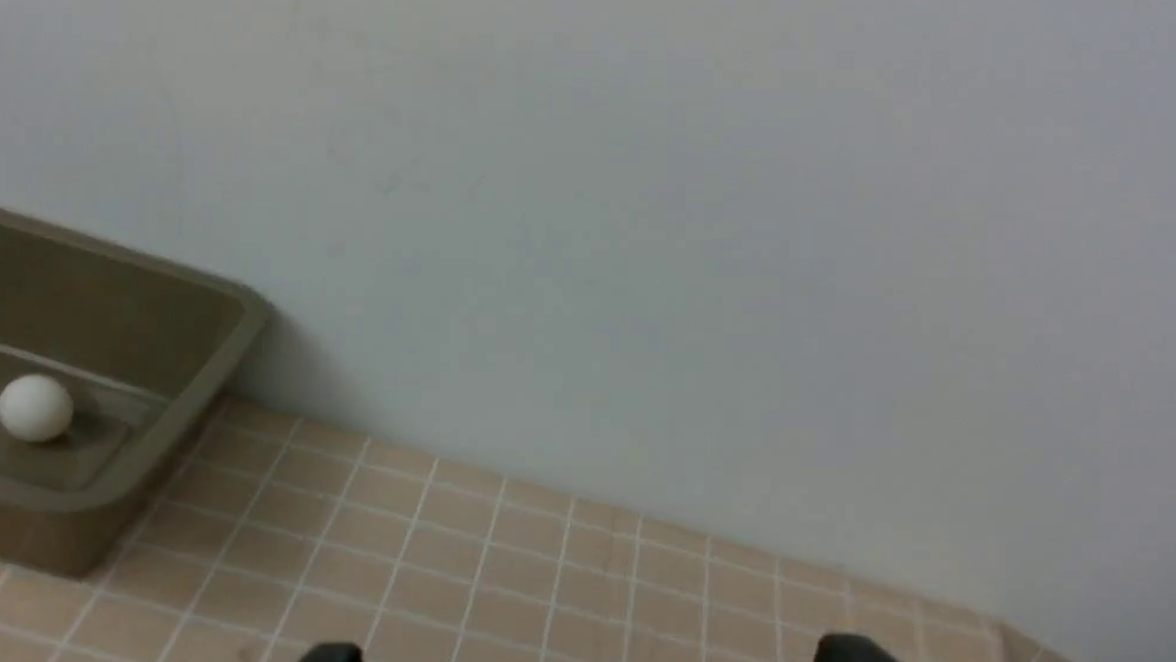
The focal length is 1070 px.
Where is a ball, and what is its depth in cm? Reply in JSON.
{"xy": [33, 399], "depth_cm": 62.3}
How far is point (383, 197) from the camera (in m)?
0.63
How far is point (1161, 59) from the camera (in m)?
0.51
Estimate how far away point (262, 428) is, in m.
0.71
